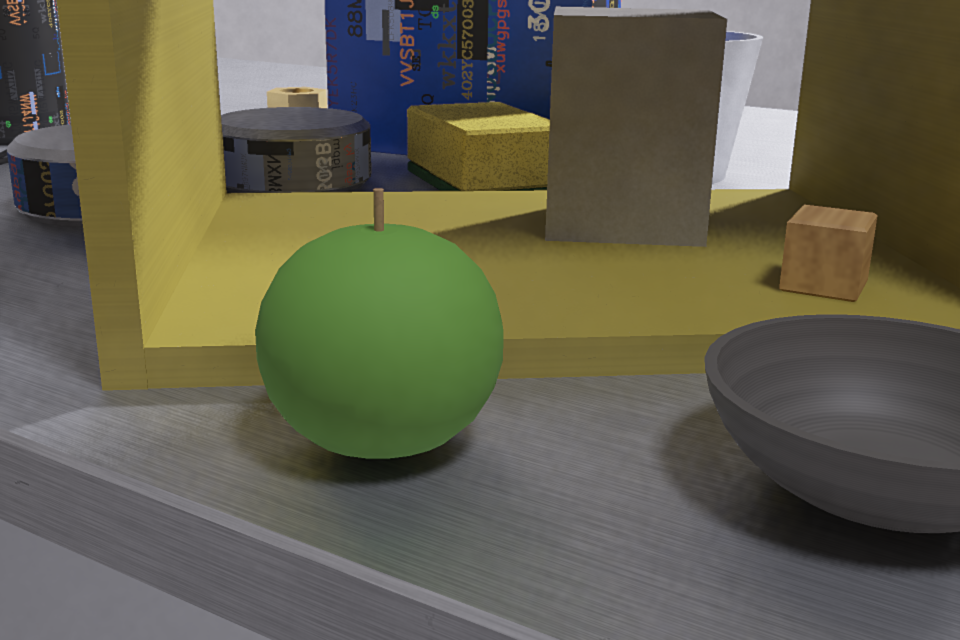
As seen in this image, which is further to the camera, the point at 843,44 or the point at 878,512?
the point at 843,44

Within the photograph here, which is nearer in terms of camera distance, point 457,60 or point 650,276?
point 650,276

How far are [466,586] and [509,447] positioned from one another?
0.064m

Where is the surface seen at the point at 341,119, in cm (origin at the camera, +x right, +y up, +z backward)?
(-7.3, 10.6, -55.2)

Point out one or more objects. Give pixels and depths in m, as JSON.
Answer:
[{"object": "block", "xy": [828, 252], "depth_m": 0.348}]

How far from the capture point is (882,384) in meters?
0.284

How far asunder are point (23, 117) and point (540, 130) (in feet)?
1.109

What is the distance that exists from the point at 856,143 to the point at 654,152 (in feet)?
0.333

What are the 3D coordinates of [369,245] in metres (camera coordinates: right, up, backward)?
(-0.026, 0.018, -0.247)

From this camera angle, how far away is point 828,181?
0.468m

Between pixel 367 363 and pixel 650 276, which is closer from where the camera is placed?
pixel 367 363

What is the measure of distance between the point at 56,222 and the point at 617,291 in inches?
10.54

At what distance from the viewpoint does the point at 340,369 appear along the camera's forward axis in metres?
0.236

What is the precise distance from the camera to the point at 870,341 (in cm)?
28.7

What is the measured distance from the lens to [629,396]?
30.6 centimetres

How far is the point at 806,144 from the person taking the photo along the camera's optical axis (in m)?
0.491

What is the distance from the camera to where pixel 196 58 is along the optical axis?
0.406m

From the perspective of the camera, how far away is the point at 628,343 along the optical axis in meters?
0.317
